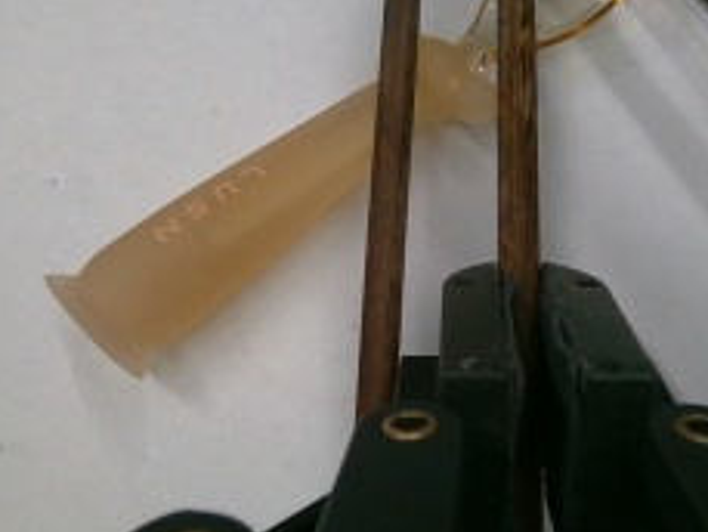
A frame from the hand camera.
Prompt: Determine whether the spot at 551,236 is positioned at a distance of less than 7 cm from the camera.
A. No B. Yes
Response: A

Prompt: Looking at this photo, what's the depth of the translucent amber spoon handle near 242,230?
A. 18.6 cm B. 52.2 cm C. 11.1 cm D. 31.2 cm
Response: C

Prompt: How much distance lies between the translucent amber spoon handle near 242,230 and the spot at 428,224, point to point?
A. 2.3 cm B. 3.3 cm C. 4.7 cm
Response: B

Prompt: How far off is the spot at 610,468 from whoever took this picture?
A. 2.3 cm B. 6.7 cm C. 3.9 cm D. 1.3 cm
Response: B

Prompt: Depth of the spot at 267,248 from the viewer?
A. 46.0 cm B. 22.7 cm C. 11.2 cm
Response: C

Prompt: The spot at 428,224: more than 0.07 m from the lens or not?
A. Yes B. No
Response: A

